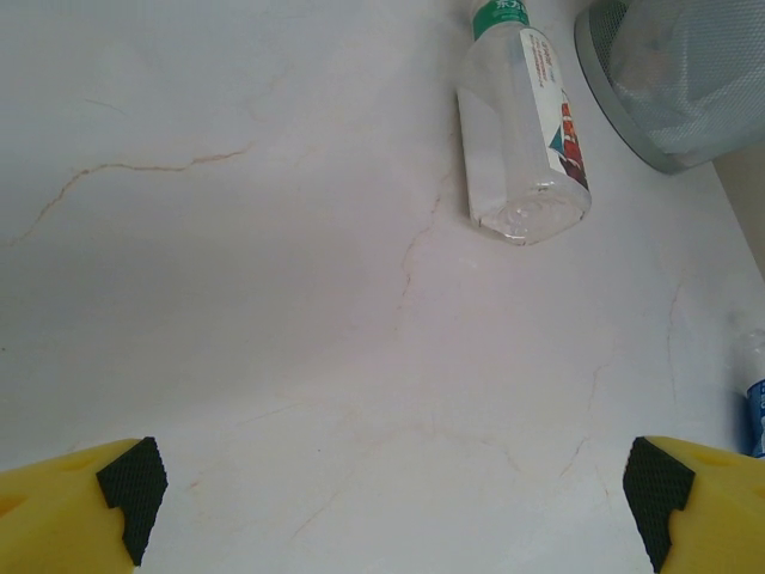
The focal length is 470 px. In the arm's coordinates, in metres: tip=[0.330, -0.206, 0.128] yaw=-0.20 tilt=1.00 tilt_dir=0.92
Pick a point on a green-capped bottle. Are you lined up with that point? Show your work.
Green-capped bottle: pixel (525, 126)
Going straight down, the gripper lands at: (229, 477)
Offset right in the image ≈ 0.127 m
Offset up in the image ≈ 0.185 m
Image right, in the arm's axes = (cos(yaw), sin(yaw)) = (cos(-0.20), sin(-0.20)) = (0.980, -0.199)
Image up, in the arm's axes = (-sin(yaw), cos(yaw)) = (0.199, 0.980)
Move = offset right × image right + offset up × image up = 0.127 × (0.980, -0.199) + 0.185 × (0.199, 0.980) = (0.161, 0.156) m
Goal = tip + move = (0.330, -0.206) + (0.161, 0.156) = (0.491, -0.050) m
Distance to move = √(0.161² + 0.156²) = 0.224 m
Lined up (within 0.02 m)? 0.224 ≥ 0.02, so no
